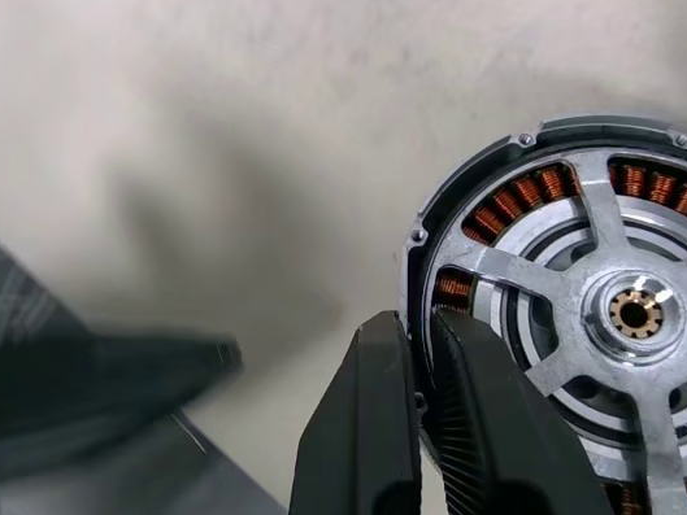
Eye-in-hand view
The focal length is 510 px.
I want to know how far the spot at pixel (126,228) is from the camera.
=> Approximately 17.7 cm.
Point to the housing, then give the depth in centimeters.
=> (568,132), 10.0 cm
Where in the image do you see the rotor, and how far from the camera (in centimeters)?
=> (633,311), 8.8 cm
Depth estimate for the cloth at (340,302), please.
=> The camera can't see the cloth from here.
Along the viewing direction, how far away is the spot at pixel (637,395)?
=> It's about 8.4 cm away.
